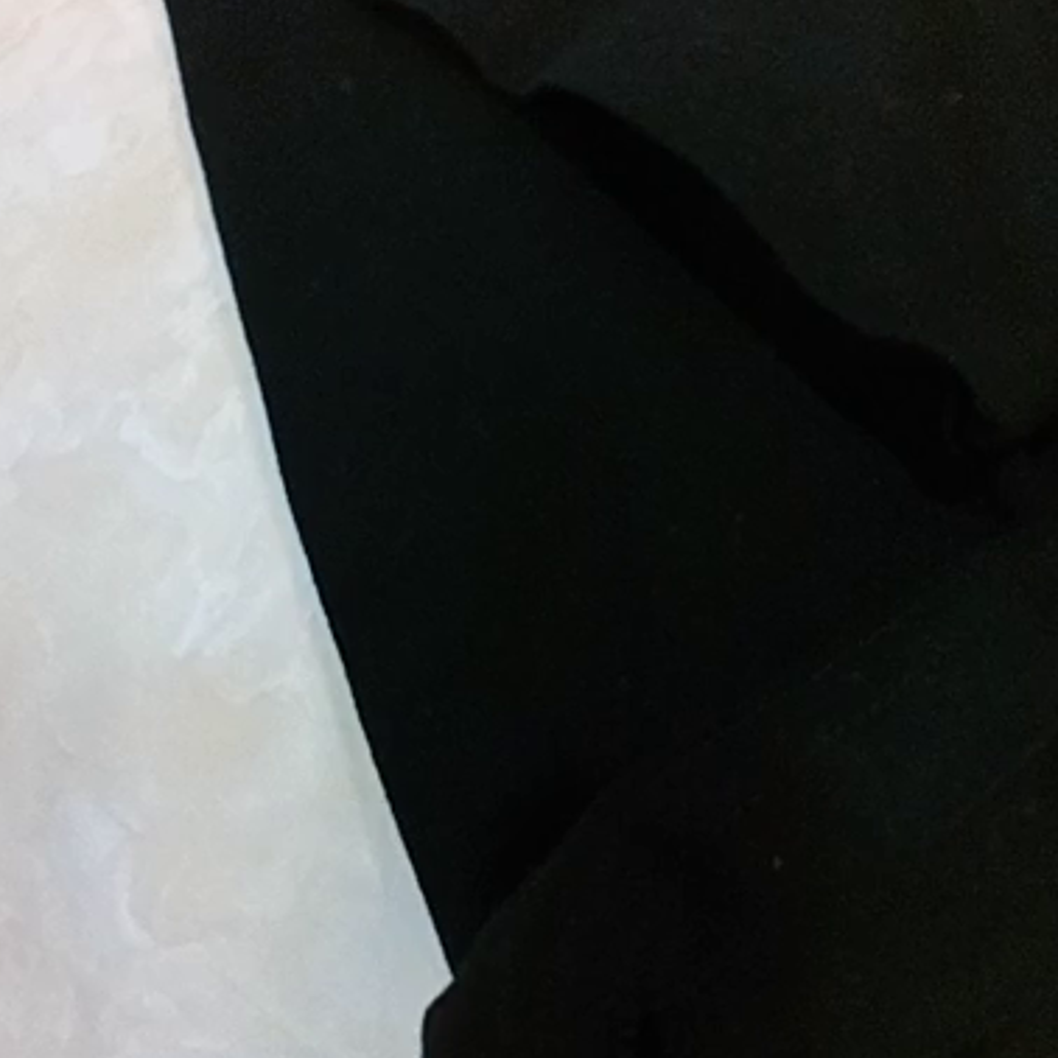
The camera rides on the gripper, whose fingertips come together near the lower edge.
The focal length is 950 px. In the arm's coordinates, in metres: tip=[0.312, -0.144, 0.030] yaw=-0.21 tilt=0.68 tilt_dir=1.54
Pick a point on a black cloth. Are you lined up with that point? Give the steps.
Black cloth: at (871, 365)
Spot straight below the gripper: (604, 1003)
Gap right in the picture ≈ 0.037 m
Gap up in the picture ≈ 0.082 m
Picture right, in the arm's axes = (cos(yaw), sin(yaw)) = (cos(-0.21), sin(-0.21)) = (0.978, -0.208)
Picture up, in the arm's axes = (-sin(yaw), cos(yaw)) = (0.208, 0.978)
Move = gap right * picture right + gap up * picture up = 0.037 * (0.978, -0.208) + 0.082 * (0.208, 0.978) = (0.053, 0.073) m
Goal = tip + move = (0.312, -0.144) + (0.053, 0.073) = (0.365, -0.071) m
Distance to move = sqrt(0.053^2 + 0.073^2) = 0.090 m
Lined up (within 0.02 m)? 0.090 >= 0.02, so no
